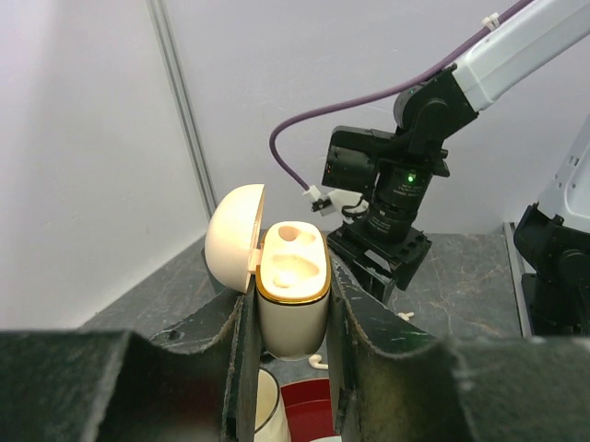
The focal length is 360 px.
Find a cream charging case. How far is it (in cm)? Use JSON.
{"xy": [289, 262], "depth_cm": 11.3}
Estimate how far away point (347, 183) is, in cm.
39.5
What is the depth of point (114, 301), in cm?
71.5
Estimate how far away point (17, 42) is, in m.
0.585
